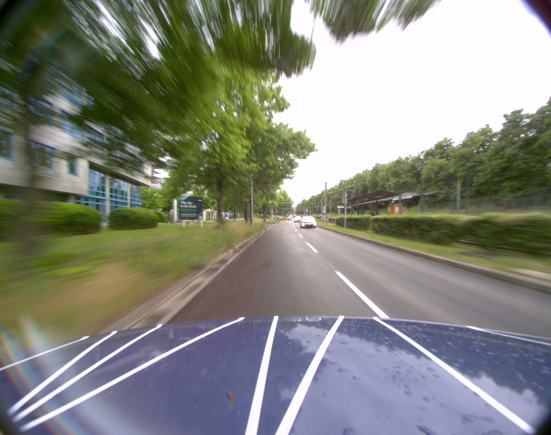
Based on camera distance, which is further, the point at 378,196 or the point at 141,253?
the point at 378,196

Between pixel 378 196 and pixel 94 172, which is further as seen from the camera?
pixel 378 196

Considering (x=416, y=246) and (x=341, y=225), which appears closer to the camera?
(x=416, y=246)

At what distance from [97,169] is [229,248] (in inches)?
193

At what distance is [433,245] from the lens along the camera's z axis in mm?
8743

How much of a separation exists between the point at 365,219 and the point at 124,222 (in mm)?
20189

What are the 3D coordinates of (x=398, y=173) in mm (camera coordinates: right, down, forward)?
(35725, -13620, 56827)

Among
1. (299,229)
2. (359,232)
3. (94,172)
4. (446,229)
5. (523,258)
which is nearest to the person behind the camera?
(94,172)

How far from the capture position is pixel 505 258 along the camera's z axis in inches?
225

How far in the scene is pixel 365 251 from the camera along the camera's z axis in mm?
8313

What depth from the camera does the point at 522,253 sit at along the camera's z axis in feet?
18.9

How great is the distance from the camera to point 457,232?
7942 millimetres

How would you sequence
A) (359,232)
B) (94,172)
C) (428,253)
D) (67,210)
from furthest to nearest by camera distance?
(359,232) → (67,210) → (428,253) → (94,172)

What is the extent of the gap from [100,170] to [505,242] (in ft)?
38.4

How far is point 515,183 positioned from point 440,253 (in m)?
37.2

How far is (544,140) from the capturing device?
85.6 feet

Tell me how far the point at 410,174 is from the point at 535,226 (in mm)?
59293

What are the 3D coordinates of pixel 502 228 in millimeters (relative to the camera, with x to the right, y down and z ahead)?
(7124, 287, 6093)

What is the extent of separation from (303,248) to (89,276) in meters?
8.02

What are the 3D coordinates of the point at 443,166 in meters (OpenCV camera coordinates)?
(37.33, -11.84, 43.34)

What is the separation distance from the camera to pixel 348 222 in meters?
20.1

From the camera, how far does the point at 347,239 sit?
478 inches

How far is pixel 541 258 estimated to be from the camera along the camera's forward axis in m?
5.40
